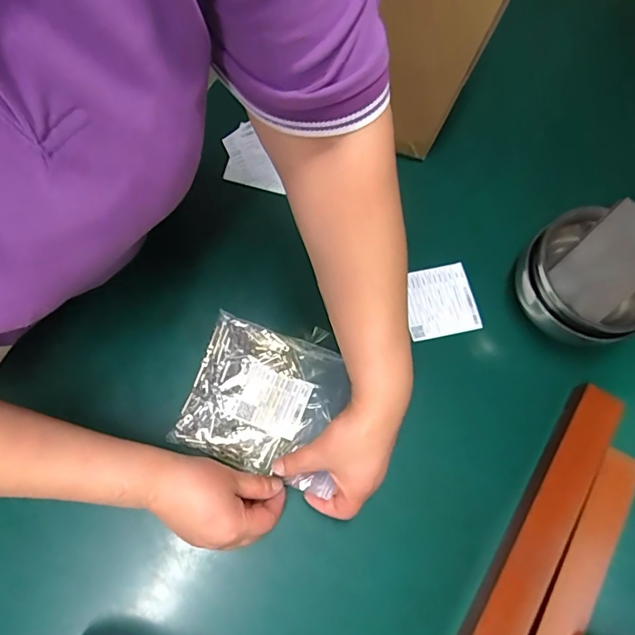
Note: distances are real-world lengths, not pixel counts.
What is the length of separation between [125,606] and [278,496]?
17.2cm

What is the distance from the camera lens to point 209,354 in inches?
17.27

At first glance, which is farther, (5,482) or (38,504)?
(38,504)

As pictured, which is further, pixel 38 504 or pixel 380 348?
pixel 38 504

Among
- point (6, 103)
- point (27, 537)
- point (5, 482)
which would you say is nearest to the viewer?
point (6, 103)

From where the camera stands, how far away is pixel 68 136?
0.213m

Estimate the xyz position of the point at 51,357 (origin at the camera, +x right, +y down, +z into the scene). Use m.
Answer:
(-0.272, 0.044, 0.420)

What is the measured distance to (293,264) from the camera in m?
0.499

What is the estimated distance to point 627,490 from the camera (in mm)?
432

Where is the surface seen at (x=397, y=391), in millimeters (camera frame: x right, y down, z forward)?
(58, 60, 334)

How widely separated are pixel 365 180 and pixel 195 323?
242mm

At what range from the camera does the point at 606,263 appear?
48.0cm

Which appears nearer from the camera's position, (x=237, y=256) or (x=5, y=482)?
(x=5, y=482)

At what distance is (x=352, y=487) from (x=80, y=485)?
8.24 inches

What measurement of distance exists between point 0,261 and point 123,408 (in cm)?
24.2

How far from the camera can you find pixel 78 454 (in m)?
0.284

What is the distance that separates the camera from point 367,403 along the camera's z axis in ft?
1.085

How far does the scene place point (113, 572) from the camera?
0.359m

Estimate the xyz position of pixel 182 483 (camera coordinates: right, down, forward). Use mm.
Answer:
(-108, 133, 322)

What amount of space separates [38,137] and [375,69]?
0.606 ft

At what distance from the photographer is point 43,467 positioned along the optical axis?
26.8 cm

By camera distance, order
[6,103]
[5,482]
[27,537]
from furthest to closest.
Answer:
[27,537] → [5,482] → [6,103]

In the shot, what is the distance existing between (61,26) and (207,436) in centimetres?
31.7
